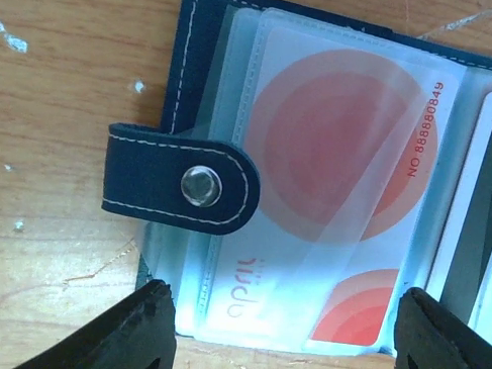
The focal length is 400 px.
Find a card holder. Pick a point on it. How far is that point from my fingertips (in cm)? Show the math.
Where the fingertips would meet: at (290, 301), depth ≈ 9.6 cm
Card holder: at (349, 120), depth ≈ 10.3 cm
Ahead = object depth − fingertip depth = 10.3 − 9.6 = 0.7 cm
Right of the fingertips ≈ 1.5 cm
Down from the fingertips ≈ -4.5 cm
Straight-line distance = √(ahead² + right² + down²) = √(0.7² + 1.5² + (-4.5)²) = 4.8 cm
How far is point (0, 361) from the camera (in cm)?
11.9
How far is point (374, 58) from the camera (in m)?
0.101
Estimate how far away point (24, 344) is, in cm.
11.9
